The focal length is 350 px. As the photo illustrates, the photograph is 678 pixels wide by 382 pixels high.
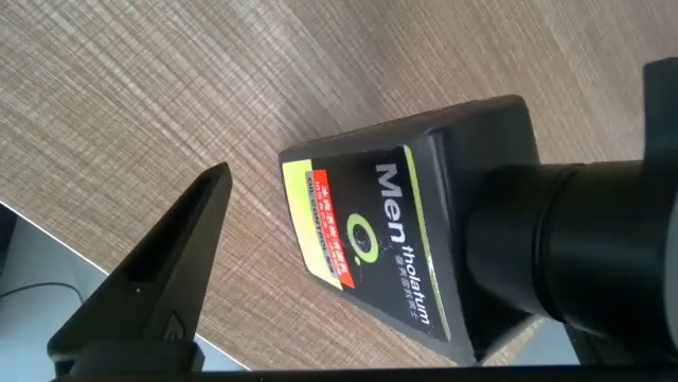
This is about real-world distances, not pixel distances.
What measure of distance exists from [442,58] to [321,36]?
0.062 m

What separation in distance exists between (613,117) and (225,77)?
233 mm

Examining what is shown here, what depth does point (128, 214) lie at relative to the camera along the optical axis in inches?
5.56

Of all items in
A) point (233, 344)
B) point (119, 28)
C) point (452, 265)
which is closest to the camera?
point (452, 265)

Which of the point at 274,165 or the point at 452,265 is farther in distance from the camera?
the point at 274,165

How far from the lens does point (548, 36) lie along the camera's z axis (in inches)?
7.48

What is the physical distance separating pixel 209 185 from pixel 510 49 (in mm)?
169

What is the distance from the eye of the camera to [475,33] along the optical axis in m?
0.176

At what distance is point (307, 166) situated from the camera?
0.127 m

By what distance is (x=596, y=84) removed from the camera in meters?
0.207

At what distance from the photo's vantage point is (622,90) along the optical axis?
0.216 meters

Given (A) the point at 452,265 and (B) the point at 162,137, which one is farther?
(B) the point at 162,137

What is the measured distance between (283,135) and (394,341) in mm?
129

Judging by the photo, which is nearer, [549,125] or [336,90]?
[336,90]

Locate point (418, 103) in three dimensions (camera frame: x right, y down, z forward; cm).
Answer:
(4.0, -4.2, 17.3)

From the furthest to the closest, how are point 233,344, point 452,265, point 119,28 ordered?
point 233,344, point 119,28, point 452,265

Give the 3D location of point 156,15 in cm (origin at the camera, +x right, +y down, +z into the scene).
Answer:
(-7.0, -6.6, 13.2)

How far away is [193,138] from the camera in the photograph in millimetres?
144

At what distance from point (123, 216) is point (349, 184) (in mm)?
99

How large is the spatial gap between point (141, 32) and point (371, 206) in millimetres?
111

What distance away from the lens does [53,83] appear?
12.6 centimetres

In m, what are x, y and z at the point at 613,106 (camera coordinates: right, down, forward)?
(0.172, -0.051, 0.216)

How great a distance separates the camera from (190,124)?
0.467 feet
